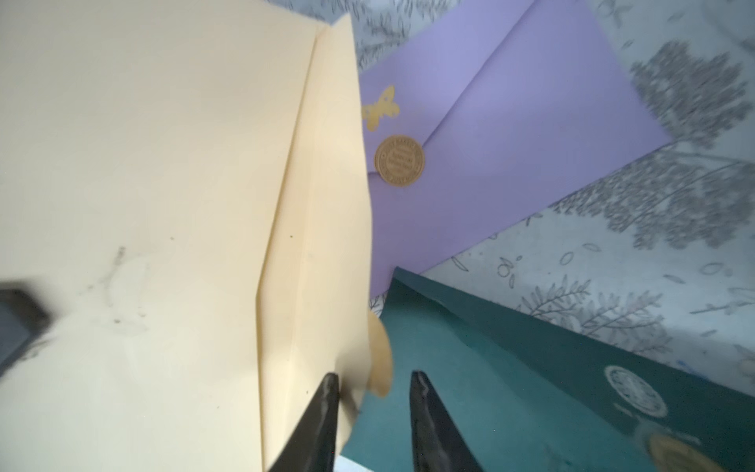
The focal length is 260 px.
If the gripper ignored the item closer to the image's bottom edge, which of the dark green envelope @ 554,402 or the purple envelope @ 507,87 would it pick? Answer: the purple envelope
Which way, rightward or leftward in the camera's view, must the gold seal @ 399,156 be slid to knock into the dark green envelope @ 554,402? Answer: rightward
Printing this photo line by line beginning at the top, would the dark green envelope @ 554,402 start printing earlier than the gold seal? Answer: no
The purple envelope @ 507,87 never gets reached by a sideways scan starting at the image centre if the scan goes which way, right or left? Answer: left
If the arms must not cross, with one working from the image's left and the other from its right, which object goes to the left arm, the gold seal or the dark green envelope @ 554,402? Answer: the gold seal
